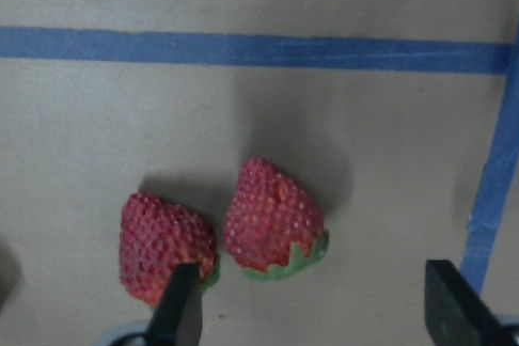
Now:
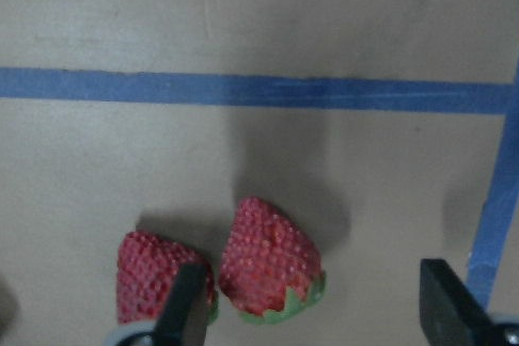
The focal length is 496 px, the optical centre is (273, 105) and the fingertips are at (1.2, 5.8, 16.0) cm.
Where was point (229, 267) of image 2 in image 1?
[233, 224]
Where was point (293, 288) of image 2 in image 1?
[298, 243]
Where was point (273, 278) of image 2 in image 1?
[278, 233]
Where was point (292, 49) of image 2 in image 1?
[296, 8]
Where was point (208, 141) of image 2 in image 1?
[213, 101]
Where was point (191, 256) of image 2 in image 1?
[194, 218]
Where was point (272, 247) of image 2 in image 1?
[277, 204]
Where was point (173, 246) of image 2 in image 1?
[176, 208]
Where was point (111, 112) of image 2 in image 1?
[116, 72]
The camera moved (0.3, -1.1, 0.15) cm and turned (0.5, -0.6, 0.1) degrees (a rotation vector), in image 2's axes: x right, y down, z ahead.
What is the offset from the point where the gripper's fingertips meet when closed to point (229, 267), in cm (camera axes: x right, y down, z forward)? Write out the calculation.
In image 1: (233, 224)
Lens distortion: small
Without the rotation = (233, 224) rotated by (-0.5, 0.6, -0.1) degrees = (238, 229)
Disparity in y = 229 − 267 = -38 px
Pixels from centre = 229 − 105 = 124 px
Depth = (focal length × move down − pixels from centre × move ahead) / disparity = (496 × (-1.1) − 124 × 0.15) / (-38) = (-545.6 − 18.6) / (-38) = -564.2 / (-38) = 14.8 cm
Right of the camera = (x − centre x) × depth / focal length = (229 − 273) × 14.8 / 496 = -1.3 cm
Down from the camera = (y − centre y) × depth / focal length = (267 − 105) × 14.8 / 496 = 4.8 cm
From the fingertips = (right, down, depth) − fingertips = (-1.3, 4.8, 14.8) − (1.2, 5.8, 16.0) = (-2.5, -1.0, -1.2) cm
Between the fingers? maybe
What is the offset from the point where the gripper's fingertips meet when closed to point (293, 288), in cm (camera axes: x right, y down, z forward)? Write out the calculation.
In image 1: (298, 243)
Lens distortion: small
Without the rotation = (298, 243) rotated by (-0.5, 0.6, -0.1) degrees = (304, 248)
Disparity in y = 248 − 288 = -40 px
Pixels from centre = 248 − 105 = 143 px
Depth = (focal length × move down − pixels from centre × move ahead) / disparity = (496 × (-1.1) − 143 × 0.15) / (-40) = (-545.6 − 21.45) / (-40) = -567.05 / (-40) = 14.2 cm
Right of the camera = (x − centre x) × depth / focal length = (293 − 273) × 14.2 / 496 = 0.6 cm
Down from the camera = (y − centre y) × depth / focal length = (288 − 105) × 14.2 / 496 = 5.2 cm
From the fingertips = (right, down, depth) − fingertips = (0.6, 5.2, 14.2) − (1.2, 5.8, 16.0) = (-0.6, -0.6, -1.8) cm
Between the fingers? yes
